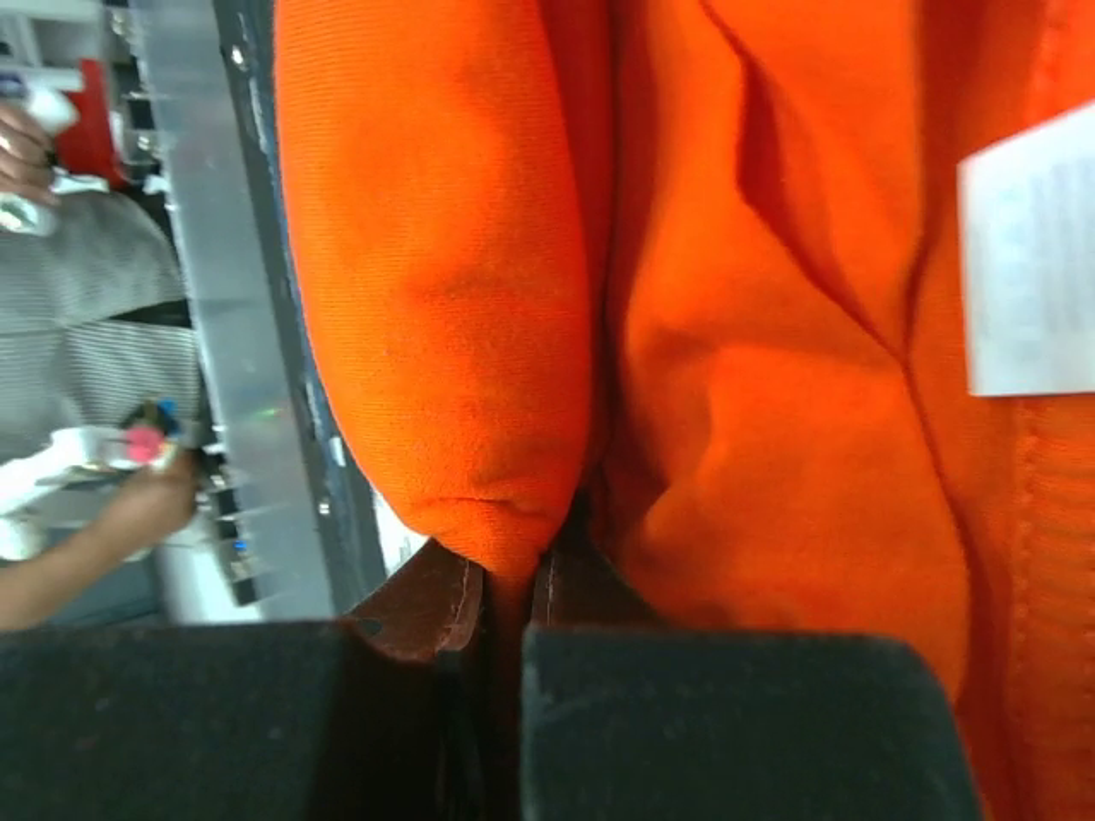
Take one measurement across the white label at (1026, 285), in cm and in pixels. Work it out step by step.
Actual span ≈ 2.6 cm
Endpoints: (1026, 130), (1026, 395)
Span in the image = 395 − 130 = 265 px
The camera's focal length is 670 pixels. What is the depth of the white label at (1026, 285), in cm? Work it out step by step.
Distance from the camera = focal length × actual span / span in the image = 670 × 2.6 / 265 = 6.6 cm
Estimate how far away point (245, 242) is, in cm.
42.5
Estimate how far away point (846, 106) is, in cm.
8.1
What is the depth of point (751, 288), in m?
0.09
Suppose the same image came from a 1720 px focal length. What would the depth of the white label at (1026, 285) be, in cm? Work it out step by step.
Distance from the camera = focal length × actual span / span in the image = 1720 × 2.6 / 265 = 16.9 cm
